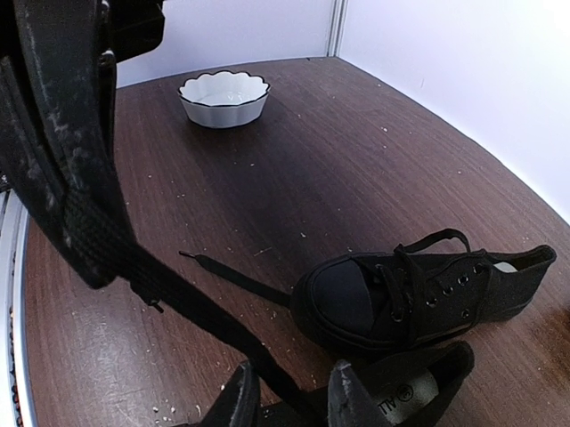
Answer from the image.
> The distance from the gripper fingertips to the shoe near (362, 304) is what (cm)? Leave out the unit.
11.3
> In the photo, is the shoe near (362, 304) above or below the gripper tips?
above
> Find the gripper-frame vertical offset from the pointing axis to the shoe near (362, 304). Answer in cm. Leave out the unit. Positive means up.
-4.9
